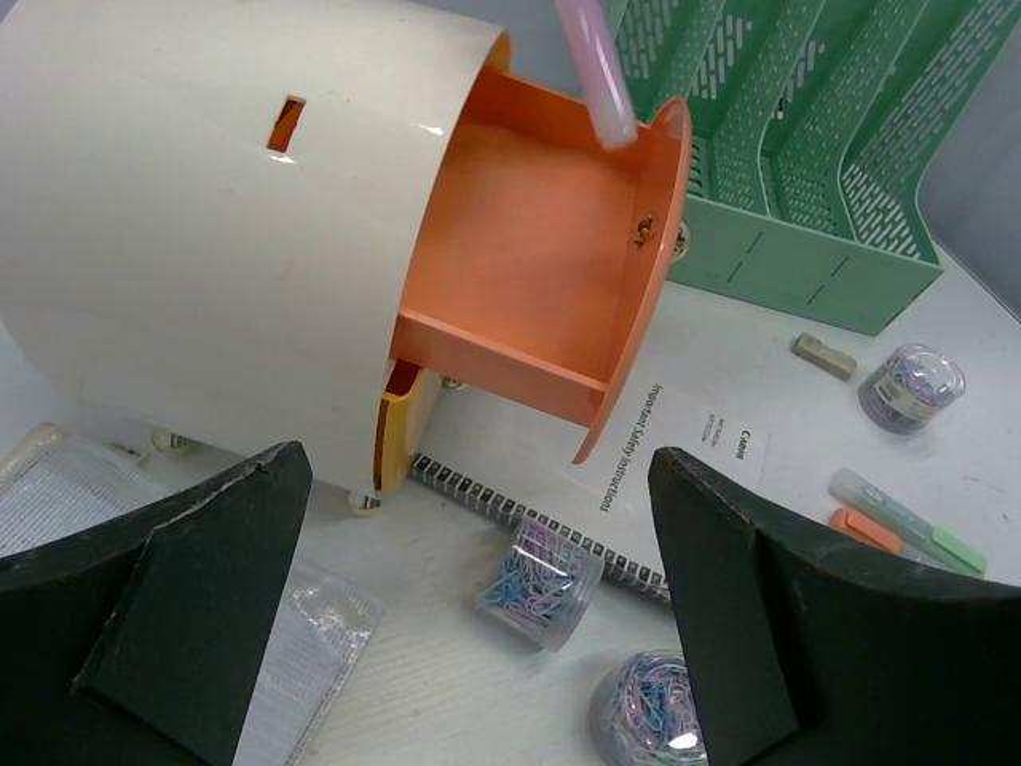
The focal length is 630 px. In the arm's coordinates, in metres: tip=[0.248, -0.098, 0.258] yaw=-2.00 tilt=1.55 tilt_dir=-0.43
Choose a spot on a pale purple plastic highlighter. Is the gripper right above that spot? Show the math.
Pale purple plastic highlighter: pixel (594, 72)
Spot straight below the gripper: (392, 693)
Gap right in the picture ≈ 0.031 m
Gap up in the picture ≈ 0.143 m
Picture right, in the arm's axes = (cos(yaw), sin(yaw)) = (cos(-2.00), sin(-2.00)) = (-0.416, -0.909)
Picture up, in the arm's axes = (-sin(yaw), cos(yaw)) = (0.909, -0.416)
Move = gap right × picture right + gap up × picture up = 0.031 × (-0.416, -0.909) + 0.143 × (0.909, -0.416) = (0.117, -0.088) m
Target = tip + move = (0.248, -0.098) + (0.117, -0.088) = (0.365, -0.186) m
Length of the move = √(0.117² + (-0.088)²) = 0.146 m
Lined up (within 0.02 m)? 0.146 ≥ 0.02, so no
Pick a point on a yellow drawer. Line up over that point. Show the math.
Yellow drawer: pixel (391, 431)
Spot straight below the gripper: (392, 693)
Gap right in the picture ≈ -0.021 m
Gap up in the picture ≈ 0.064 m
Picture right, in the arm's axes = (cos(yaw), sin(yaw)) = (cos(-2.00), sin(-2.00)) = (-0.416, -0.909)
Picture up, in the arm's axes = (-sin(yaw), cos(yaw)) = (0.909, -0.416)
Move = gap right × picture right + gap up × picture up = -0.021 × (-0.416, -0.909) + 0.064 × (0.909, -0.416) = (0.067, -0.008) m
Target = tip + move = (0.248, -0.098) + (0.067, -0.008) = (0.315, -0.106) m
Length of the move = √(0.067² + (-0.008)²) = 0.067 m
Lined up already (within 0.02 m)? 0.067 ≥ 0.02, so no
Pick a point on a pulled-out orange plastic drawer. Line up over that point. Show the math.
Pulled-out orange plastic drawer: pixel (528, 241)
Spot straight below the gripper: (392, 693)
Gap right in the picture ≈ 0.031 m
Gap up in the picture ≈ 0.160 m
Picture right, in the arm's axes = (cos(yaw), sin(yaw)) = (cos(-2.00), sin(-2.00)) = (-0.416, -0.909)
Picture up, in the arm's axes = (-sin(yaw), cos(yaw)) = (0.909, -0.416)
Move = gap right × picture right + gap up × picture up = 0.031 × (-0.416, -0.909) + 0.160 × (0.909, -0.416) = (0.133, -0.095) m
Target = tip + move = (0.248, -0.098) + (0.133, -0.095) = (0.381, -0.193) m
Length of the move = √(0.133² + (-0.095)²) = 0.163 m
Lined up already (within 0.02 m)? 0.163 ≥ 0.02, so no
